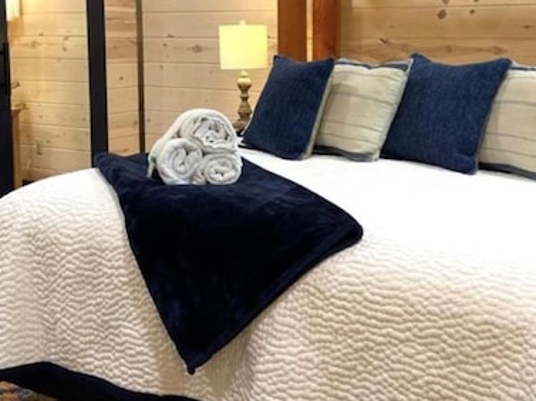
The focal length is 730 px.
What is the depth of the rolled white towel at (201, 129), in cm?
230.7
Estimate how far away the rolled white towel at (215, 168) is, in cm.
224.6
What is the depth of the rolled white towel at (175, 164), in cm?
221.3
